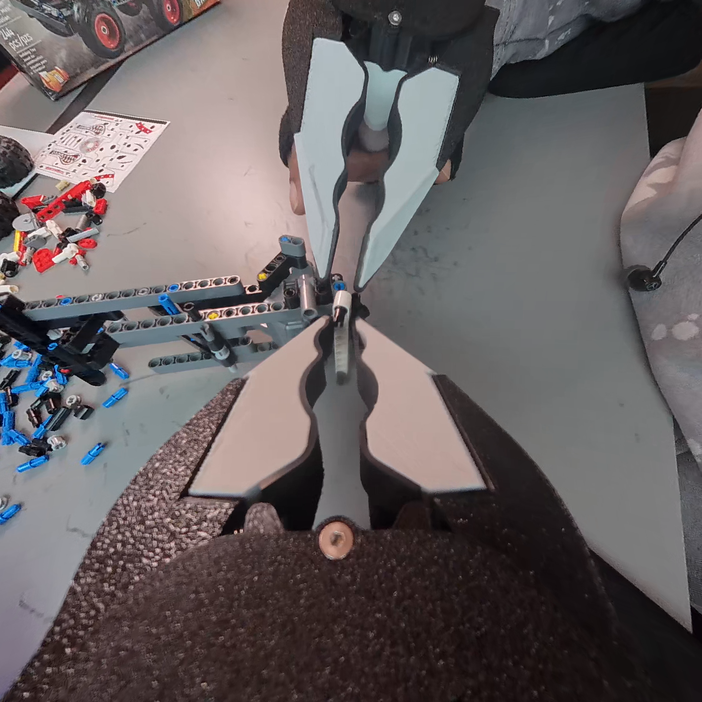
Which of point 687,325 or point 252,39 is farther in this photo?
point 252,39

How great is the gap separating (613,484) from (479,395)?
0.245 feet

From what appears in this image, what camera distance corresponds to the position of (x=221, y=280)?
162 millimetres

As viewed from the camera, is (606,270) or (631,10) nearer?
(606,270)

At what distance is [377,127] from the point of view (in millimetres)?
164

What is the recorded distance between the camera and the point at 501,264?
20.4 centimetres

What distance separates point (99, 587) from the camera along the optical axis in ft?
0.160

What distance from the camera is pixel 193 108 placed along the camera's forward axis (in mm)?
327

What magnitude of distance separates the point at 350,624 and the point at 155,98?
506 millimetres

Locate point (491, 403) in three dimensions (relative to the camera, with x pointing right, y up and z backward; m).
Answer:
(0.082, -0.031, -0.172)

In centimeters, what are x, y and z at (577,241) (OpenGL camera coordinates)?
(15.5, 7.5, -20.2)

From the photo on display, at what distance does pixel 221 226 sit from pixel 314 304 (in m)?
0.171

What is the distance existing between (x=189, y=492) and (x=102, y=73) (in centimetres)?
58.3

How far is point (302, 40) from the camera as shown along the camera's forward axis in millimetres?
129

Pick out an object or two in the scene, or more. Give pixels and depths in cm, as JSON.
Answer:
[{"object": "pale axle", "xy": [341, 304], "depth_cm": 12.9}, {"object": "sticker sheet", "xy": [103, 147], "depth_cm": 32.3}, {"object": "grey table", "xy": [493, 342], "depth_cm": 18.5}]

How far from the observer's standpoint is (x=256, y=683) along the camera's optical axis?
38 millimetres

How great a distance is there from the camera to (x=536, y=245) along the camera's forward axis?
0.675 ft

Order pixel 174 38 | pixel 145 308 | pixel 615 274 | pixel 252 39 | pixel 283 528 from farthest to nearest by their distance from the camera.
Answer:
pixel 174 38
pixel 252 39
pixel 145 308
pixel 615 274
pixel 283 528
